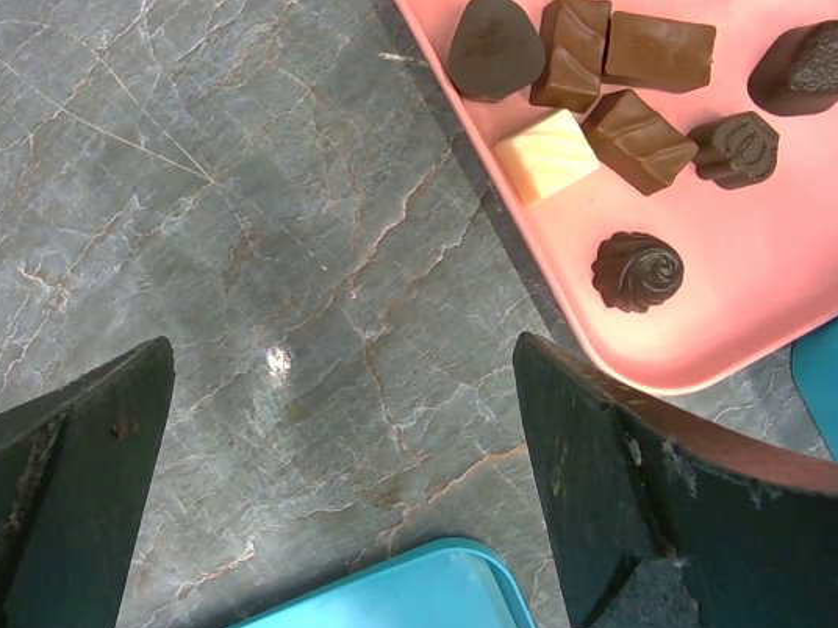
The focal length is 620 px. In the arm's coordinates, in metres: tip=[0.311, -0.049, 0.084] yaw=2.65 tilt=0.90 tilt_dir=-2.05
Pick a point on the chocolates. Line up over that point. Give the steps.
Chocolates: pixel (576, 47)
Going straight down, the gripper lands at: (350, 331)
Gap right in the picture: about 0.076 m
Gap up in the picture: about 0.095 m
Picture right, in the arm's axes = (cos(yaw), sin(yaw)) = (cos(2.65), sin(2.65)) = (-0.882, 0.472)
Picture up, in the arm's axes = (-sin(yaw), cos(yaw)) = (-0.472, -0.882)
Move = gap right * picture right + gap up * picture up = 0.076 * (-0.882, 0.472) + 0.095 * (-0.472, -0.882) = (-0.112, -0.048) m
Goal = tip + move = (0.311, -0.049) + (-0.112, -0.048) = (0.199, -0.097) m
Length of the move = sqrt((-0.112)^2 + (-0.048)^2) = 0.122 m
Lined up before moving (within 0.02 m)? 0.122 >= 0.02, so no
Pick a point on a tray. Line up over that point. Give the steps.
Tray: pixel (763, 289)
Going straight down, the gripper lands at: (350, 331)
Gap right in the picture: about 0.150 m
Gap up in the picture: about 0.013 m
Picture right, in the arm's axes = (cos(yaw), sin(yaw)) = (cos(2.65), sin(2.65)) = (-0.882, 0.472)
Picture up, in the arm's axes = (-sin(yaw), cos(yaw)) = (-0.472, -0.882)
Move = gap right * picture right + gap up * picture up = 0.150 * (-0.882, 0.472) + 0.013 * (-0.472, -0.882) = (-0.138, 0.059) m
Goal = tip + move = (0.311, -0.049) + (-0.138, 0.059) = (0.173, 0.010) m
Length of the move = sqrt((-0.138)^2 + 0.059^2) = 0.150 m
Lined up before moving (within 0.02 m)? 0.150 >= 0.02, so no
